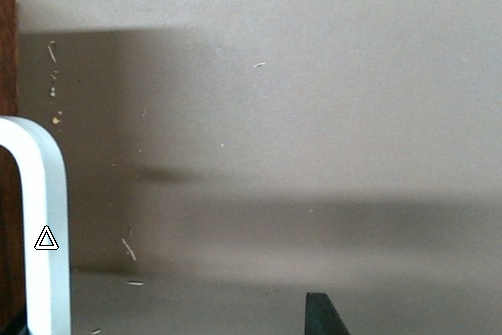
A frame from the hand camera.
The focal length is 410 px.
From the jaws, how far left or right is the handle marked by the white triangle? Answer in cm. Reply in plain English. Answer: Something like 3.6 centimeters to the left.
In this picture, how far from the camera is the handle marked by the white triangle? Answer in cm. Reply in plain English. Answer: That's 11.7 centimeters.
